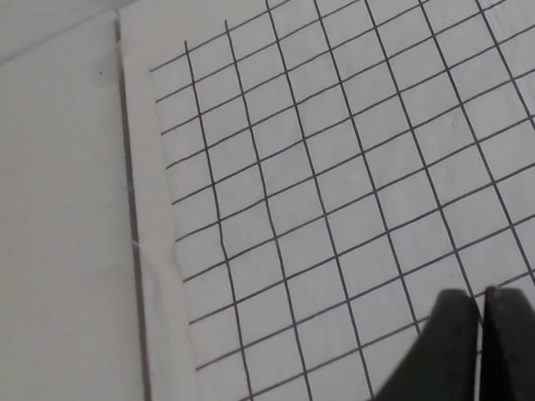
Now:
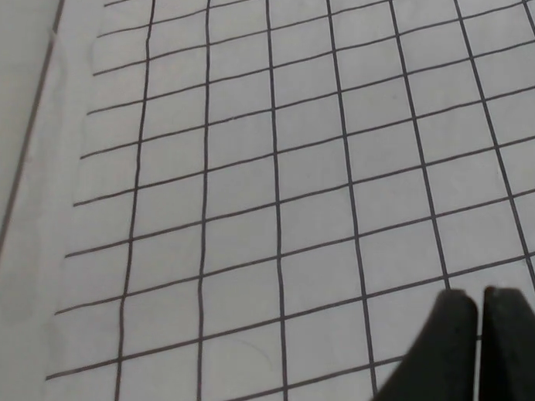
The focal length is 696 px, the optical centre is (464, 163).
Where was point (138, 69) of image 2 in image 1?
[221, 272]
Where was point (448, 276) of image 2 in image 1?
out of view
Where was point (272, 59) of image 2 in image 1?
[335, 246]
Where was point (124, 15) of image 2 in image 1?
[193, 213]
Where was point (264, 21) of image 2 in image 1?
[318, 205]
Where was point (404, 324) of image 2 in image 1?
out of view
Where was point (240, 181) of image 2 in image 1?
[336, 379]
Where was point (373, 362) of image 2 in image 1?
out of view
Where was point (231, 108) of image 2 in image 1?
[312, 304]
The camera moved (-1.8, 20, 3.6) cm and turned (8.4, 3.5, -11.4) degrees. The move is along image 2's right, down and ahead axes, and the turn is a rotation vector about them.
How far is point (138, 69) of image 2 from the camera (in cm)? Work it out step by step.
In image 1: (221, 272)
Lens distortion: small
With the camera's turn undone = (221, 272) rotated by (-8.4, -3.5, 11.4) degrees = (136, 325)
Parallax in y = 325 - 69 = 256 px
Pixels from centre = 325 - 163 = 162 px
Depth = (focal length * move down - pixels from centre * move ahead) / parallax = (696 * 20 - 162 * 3.6) / 256 = (13920 - 583.2) / 256 = 13336.8 / 256 = 52.1 cm
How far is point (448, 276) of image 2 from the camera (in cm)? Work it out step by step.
In image 1: out of view, so can't triangulate
Depth ≈ 39.2 cm
